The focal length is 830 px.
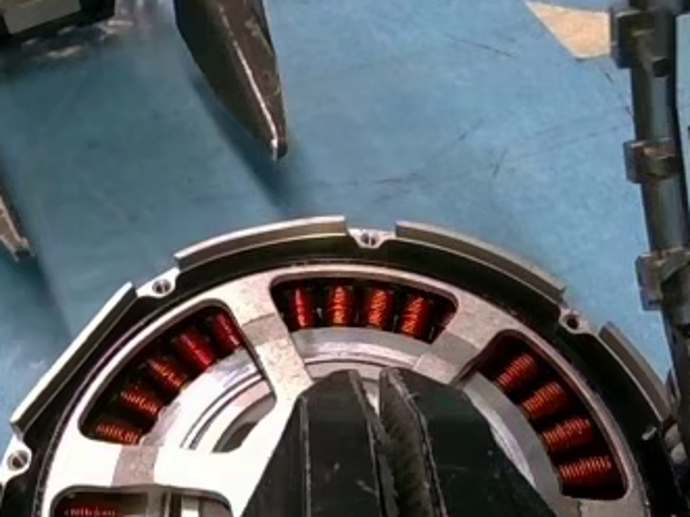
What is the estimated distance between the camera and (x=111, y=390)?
11.9 centimetres

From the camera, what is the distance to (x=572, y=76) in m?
0.210

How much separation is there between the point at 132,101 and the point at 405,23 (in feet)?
0.248

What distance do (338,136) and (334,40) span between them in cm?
3.7

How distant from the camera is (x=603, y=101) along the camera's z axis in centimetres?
20.4

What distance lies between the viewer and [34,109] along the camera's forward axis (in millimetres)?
202

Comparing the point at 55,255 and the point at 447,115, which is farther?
the point at 447,115

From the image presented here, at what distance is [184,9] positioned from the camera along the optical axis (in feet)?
0.647

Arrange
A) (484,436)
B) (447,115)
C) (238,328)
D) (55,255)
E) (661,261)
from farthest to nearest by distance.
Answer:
(447,115) > (55,255) > (238,328) > (661,261) > (484,436)

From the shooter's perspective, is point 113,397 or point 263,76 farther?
point 263,76

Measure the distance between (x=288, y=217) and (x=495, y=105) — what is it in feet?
0.198

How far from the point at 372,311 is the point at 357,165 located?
0.225 feet

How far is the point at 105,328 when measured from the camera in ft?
0.395

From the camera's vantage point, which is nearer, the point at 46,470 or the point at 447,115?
the point at 46,470

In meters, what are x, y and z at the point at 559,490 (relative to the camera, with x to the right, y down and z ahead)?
(0.030, 0.033, 0.115)

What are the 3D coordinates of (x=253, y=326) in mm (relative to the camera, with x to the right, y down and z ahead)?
(-14, 10, 122)

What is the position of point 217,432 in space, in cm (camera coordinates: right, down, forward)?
(-1.9, 2.6, 11.7)

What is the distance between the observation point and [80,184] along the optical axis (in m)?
0.186

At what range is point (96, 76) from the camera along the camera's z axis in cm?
21.0

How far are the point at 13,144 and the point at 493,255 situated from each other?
0.412ft

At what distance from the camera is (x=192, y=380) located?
12.3 centimetres

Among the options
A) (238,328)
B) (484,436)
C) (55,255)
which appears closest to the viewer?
(484,436)
